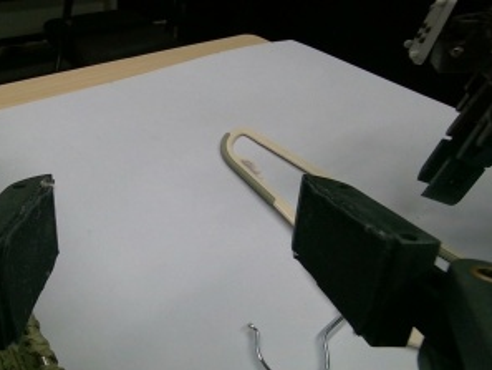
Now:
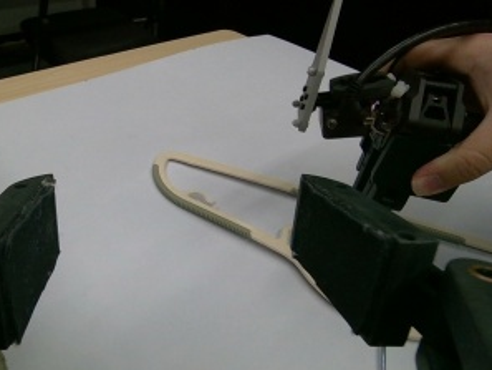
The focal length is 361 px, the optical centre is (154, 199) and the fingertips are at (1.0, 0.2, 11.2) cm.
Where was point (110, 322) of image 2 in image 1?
[133, 317]
